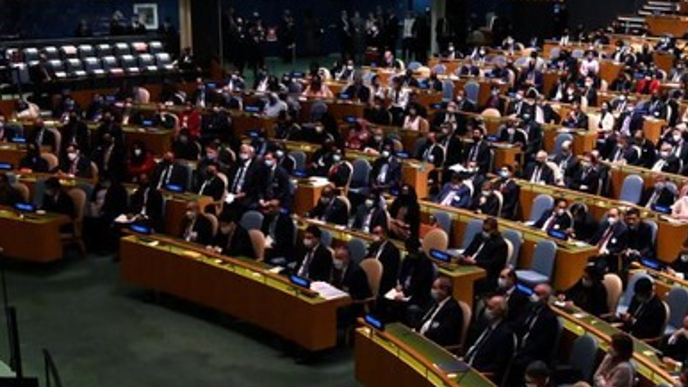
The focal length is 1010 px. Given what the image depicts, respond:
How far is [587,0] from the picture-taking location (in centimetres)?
3020

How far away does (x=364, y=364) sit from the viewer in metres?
9.29

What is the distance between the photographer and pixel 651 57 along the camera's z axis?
2430cm

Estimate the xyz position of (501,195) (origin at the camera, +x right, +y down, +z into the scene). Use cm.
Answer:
(212, 2, 1350)

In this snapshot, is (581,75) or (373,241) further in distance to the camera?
(581,75)

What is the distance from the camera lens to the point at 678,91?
1982 cm

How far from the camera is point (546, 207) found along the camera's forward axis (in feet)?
42.8

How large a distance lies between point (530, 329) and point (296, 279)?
2.63 metres

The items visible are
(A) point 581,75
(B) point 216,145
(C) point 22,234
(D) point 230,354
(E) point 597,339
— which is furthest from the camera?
(A) point 581,75

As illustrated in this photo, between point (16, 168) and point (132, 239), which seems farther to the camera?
point (16, 168)

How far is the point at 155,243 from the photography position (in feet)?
38.6

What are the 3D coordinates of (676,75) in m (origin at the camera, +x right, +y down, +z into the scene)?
(7.36, -2.61, 22.09)

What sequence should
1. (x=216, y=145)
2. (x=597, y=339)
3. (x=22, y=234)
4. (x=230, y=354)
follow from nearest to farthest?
(x=597, y=339) → (x=230, y=354) → (x=22, y=234) → (x=216, y=145)

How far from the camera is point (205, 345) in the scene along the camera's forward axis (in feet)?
34.9

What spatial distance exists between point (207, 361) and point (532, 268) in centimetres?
387

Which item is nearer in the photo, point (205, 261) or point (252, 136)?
point (205, 261)

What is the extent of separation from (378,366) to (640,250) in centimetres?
417

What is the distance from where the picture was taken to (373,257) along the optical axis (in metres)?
10.9

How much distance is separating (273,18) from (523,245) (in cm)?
1934

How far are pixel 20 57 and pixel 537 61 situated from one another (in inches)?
464

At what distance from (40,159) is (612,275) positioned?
8.82 meters

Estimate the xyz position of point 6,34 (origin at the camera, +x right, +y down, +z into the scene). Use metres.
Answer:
(-8.20, -3.85, 24.98)

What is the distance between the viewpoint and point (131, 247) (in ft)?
39.0
